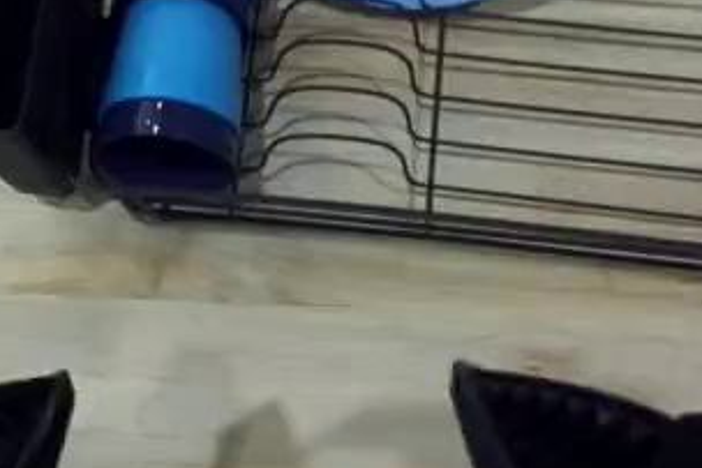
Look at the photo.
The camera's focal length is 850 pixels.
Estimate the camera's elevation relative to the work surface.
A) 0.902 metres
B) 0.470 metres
B
